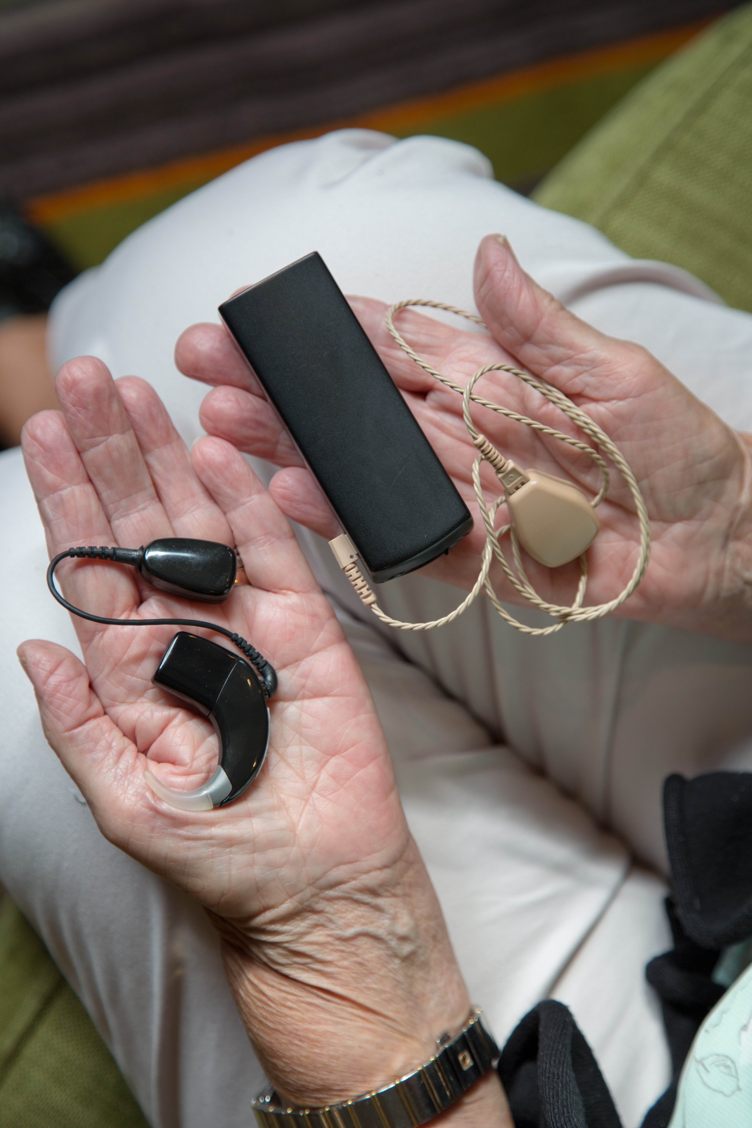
(1) Does the black hearing device seen at column 346, row 418 stretch wider than 8 cm?
Solution: nope
(2) I'd like the real length of the black hearing device seen at column 346, row 418, please. I need it in centimetres. Tell me briefly.
Solution: Roughly 9 cm at its longest.
(3) Tell me the distance from the viewpoint to the beige twisted cord. I need it in centimetres. Tell me briefly.
Solution: Maybe 27 cm.
(4) What is the true 3D distance from the beige twisted cord seen at column 502, row 468 to the black hearing device seen at column 346, row 418? I need it in centimetres. Tell me briefly.
Solution: Close to 5 cm.
